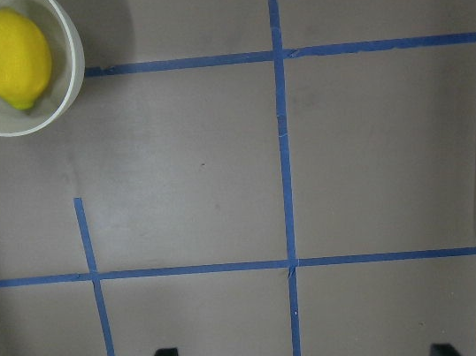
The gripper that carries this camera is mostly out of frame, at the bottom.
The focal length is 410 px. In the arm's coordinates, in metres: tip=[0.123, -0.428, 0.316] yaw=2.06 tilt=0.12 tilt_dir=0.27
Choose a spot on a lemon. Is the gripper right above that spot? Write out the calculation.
Lemon: pixel (15, 57)
Where the gripper would land: (289, 194)
Error right in the picture: about -0.255 m
Error up in the picture: about 0.149 m
Picture right, in the arm's axes = (cos(yaw), sin(yaw)) = (cos(2.06), sin(2.06)) = (-0.470, 0.883)
Picture up, in the arm's axes = (-sin(yaw), cos(yaw)) = (-0.883, -0.470)
Move = error right * picture right + error up * picture up = -0.255 * (-0.470, 0.883) + 0.149 * (-0.883, -0.470) = (-0.012, -0.295) m
New position = tip + move = (0.123, -0.428) + (-0.012, -0.295) = (0.111, -0.723) m
Length of the move = sqrt((-0.012)^2 + (-0.295)^2) = 0.295 m
Lined up (within 0.02 m)? 0.295 >= 0.02, so no
